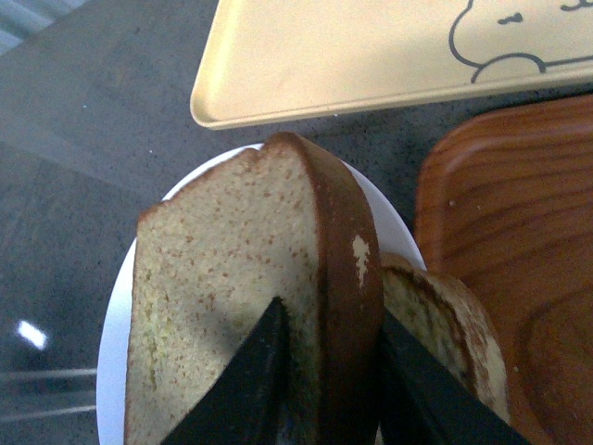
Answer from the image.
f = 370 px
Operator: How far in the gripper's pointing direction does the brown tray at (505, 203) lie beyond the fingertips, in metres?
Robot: ~0.061 m.
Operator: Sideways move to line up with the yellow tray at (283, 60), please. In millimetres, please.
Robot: Left: 18 mm.
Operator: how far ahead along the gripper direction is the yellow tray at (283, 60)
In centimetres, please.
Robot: ~20.2 cm.
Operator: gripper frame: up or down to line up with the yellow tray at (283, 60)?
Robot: Up.
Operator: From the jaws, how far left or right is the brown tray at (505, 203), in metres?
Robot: Right: 0.079 m.
